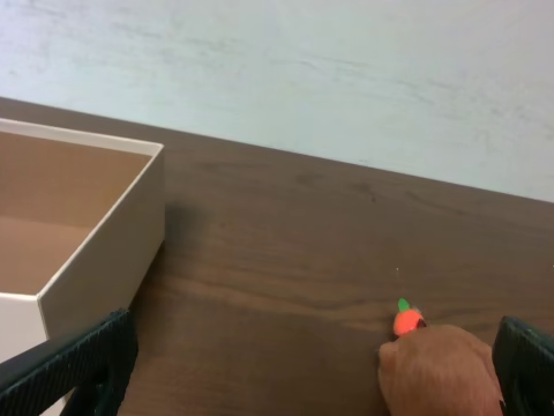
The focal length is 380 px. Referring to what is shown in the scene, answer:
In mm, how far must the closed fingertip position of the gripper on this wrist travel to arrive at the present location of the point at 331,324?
237

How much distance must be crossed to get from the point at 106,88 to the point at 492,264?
0.594m

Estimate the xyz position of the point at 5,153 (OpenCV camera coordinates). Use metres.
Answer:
(-0.227, -0.046, 0.333)

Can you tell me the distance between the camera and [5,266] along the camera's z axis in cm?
32.7

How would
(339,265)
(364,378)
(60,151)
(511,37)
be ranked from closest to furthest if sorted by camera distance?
(364,378) → (60,151) → (339,265) → (511,37)

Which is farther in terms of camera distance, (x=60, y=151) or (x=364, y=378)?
(x=60, y=151)

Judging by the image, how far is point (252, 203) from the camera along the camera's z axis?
0.461 meters

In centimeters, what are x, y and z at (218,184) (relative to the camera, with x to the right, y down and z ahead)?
(-7.3, -3.0, 49.0)

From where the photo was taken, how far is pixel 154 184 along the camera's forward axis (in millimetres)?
314

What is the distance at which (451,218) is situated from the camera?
0.500m

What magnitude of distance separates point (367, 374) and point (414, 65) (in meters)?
0.419

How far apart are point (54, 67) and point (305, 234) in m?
0.462

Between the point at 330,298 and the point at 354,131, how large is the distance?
31.3 cm

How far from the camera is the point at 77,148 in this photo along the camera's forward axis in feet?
1.064

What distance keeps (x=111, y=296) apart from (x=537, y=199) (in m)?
0.651

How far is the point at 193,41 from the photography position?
0.533 metres

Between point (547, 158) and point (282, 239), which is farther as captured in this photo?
point (547, 158)

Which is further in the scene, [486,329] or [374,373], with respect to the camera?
[486,329]

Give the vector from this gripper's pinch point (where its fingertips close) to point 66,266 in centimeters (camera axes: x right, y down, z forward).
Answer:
(-10.7, -0.7, 9.0)

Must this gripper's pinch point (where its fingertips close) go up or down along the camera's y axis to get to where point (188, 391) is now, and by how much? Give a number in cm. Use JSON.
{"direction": "down", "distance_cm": 8.8}

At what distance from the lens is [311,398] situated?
260 mm

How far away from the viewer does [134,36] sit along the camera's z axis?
0.541 metres

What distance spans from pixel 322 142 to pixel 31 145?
385 millimetres

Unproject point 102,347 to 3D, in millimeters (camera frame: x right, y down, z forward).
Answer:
(-36, 29, 82)

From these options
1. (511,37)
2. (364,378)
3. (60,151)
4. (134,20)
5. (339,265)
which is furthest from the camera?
(134,20)

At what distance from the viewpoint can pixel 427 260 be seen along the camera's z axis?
0.412 m

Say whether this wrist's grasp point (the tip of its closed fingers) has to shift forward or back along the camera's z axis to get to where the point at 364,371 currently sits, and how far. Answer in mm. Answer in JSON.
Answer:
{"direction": "forward", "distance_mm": 188}
